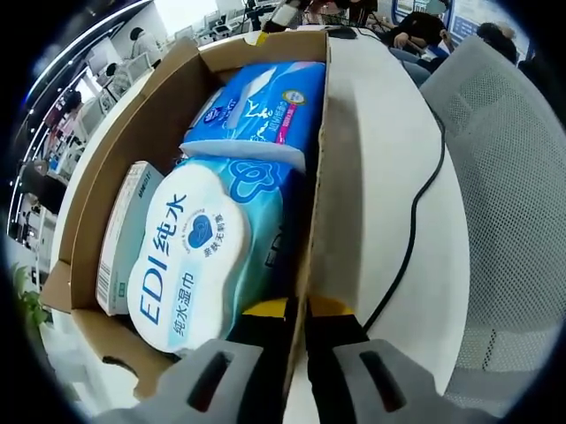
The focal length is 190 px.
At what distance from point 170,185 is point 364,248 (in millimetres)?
135

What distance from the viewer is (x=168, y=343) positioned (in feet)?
0.203

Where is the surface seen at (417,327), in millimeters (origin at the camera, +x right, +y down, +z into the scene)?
(93, 83, 98)

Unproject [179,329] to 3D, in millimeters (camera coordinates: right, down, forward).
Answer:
(-54, 54, 64)

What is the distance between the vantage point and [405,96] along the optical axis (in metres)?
0.185

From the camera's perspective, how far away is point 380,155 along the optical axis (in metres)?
0.153

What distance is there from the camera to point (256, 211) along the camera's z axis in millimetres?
89

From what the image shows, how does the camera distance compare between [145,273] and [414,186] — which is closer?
[145,273]

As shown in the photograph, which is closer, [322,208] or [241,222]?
[241,222]

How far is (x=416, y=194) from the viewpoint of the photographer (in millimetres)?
135

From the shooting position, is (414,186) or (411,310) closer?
(411,310)

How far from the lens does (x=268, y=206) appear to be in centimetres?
9.1

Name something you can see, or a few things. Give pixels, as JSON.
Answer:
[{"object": "shoe box", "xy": [311, 221]}]

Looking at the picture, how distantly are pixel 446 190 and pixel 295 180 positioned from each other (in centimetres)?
14.6

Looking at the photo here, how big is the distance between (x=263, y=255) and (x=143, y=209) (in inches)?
3.80

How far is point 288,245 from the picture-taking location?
0.108m

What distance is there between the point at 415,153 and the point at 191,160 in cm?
19.7

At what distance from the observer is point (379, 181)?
14.4 centimetres
